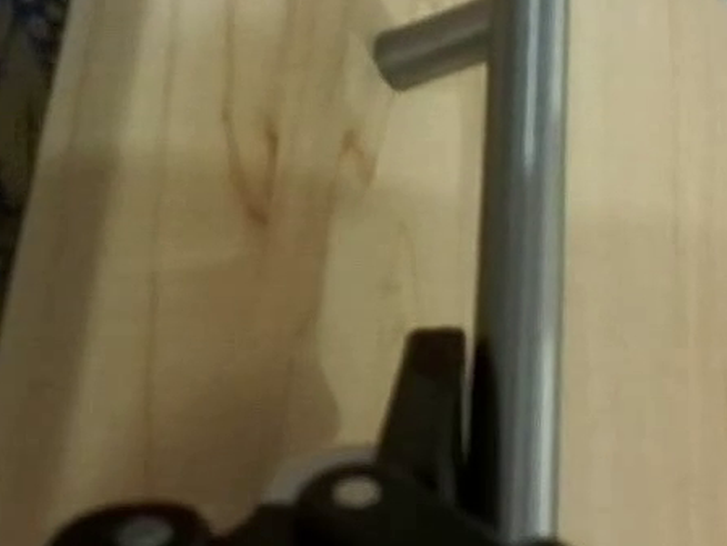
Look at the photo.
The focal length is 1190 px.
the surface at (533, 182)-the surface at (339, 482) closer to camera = The surface at (339, 482)
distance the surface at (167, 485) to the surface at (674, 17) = 204mm
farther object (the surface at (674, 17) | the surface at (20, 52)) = The surface at (674, 17)
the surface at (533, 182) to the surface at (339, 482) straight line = 61mm
